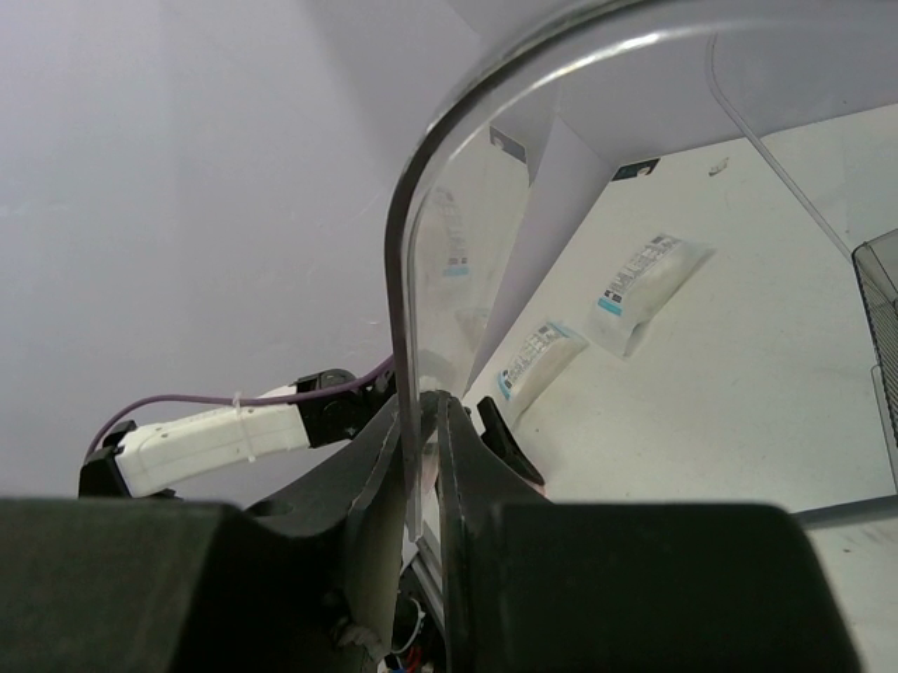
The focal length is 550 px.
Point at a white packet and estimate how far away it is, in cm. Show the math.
Location: (655, 272)
Opposite edges: (597, 343), (682, 240)
Span in pixels = √((682 − 597)² + (343 − 240)²) = 134 px
Actual span ≈ 16.5 cm
Depth = focal length × actual span / span in pixels = 550 × 16.5 / 134 = 67.7 cm
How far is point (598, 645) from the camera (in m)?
0.030
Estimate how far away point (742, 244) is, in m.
0.627
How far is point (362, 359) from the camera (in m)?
0.929
